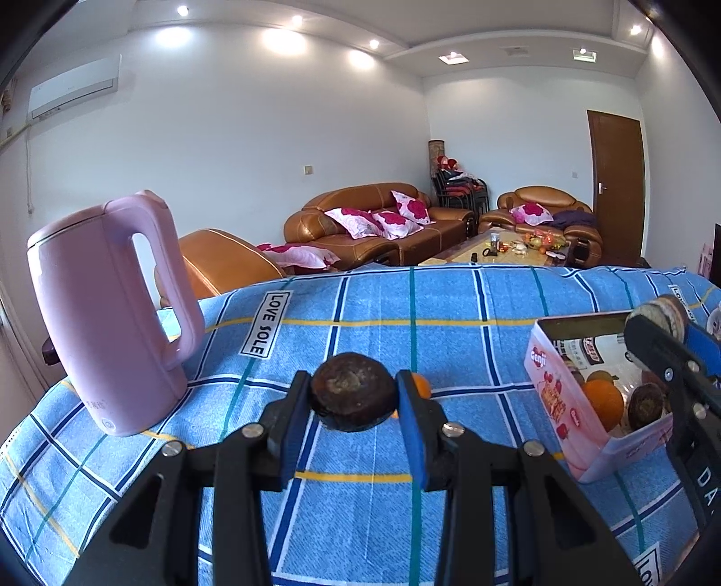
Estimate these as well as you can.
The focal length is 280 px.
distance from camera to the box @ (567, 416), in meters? 0.141 meters
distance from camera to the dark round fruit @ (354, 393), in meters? 0.106 meters
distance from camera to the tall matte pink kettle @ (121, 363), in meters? 0.182 meters
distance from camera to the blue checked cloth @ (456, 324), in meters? 0.268 meters
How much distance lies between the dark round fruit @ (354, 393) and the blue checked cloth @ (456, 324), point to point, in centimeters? 19.4 centimeters
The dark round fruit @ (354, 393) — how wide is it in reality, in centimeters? 3.4 centimeters
